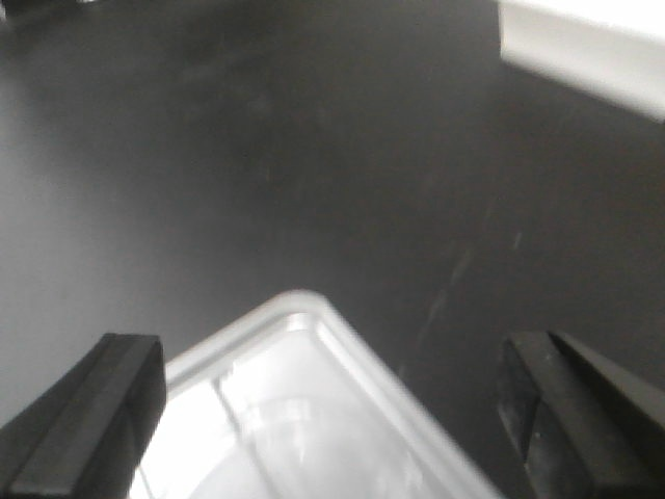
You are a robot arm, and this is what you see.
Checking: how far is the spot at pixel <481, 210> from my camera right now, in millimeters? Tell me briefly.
The depth of the spot at pixel <481, 210> is 275 mm.
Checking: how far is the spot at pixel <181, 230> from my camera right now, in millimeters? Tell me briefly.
The depth of the spot at pixel <181, 230> is 292 mm.
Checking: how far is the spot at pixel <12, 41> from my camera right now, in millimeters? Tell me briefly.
The depth of the spot at pixel <12, 41> is 575 mm.
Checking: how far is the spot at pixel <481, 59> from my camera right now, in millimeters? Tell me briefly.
The depth of the spot at pixel <481, 59> is 407 mm.
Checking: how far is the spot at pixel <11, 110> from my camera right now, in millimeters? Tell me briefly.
The depth of the spot at pixel <11, 110> is 439 mm.
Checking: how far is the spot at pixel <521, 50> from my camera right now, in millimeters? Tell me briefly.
The depth of the spot at pixel <521, 50> is 360 mm.
